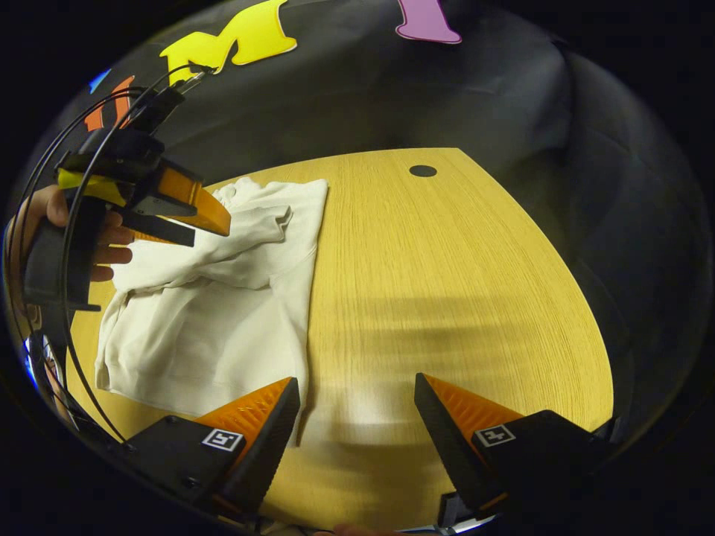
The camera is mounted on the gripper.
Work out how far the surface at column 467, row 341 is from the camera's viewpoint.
202 millimeters
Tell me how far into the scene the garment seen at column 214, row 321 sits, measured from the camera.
245 millimeters
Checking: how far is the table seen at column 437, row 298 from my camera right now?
240 millimeters
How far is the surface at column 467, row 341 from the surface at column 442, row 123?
562 millimeters
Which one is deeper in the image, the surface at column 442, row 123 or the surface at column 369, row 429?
The surface at column 442, row 123
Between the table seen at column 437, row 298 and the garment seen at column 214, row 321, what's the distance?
262 millimeters
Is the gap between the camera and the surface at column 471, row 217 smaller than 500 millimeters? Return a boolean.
True
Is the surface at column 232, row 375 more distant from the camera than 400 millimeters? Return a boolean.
False
